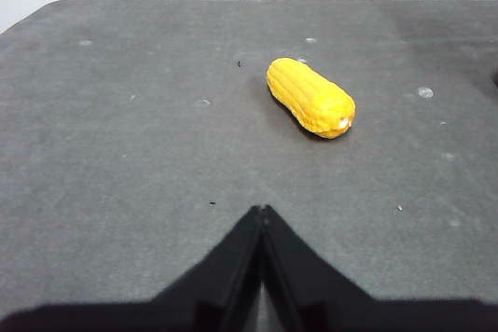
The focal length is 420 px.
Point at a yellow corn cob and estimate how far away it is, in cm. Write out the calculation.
Location: (310, 98)
Edge pixels: (295, 118), (322, 76)
Size in pixels = √((322 - 295)² + (118 - 76)²) = 50 px
Real size ≈ 4.8 cm
Depth = focal length · real size / size in pixels = 420 · 4.8 / 50 = 40.3 cm
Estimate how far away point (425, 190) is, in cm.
31.6
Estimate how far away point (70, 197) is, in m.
0.313
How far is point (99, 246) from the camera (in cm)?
27.4
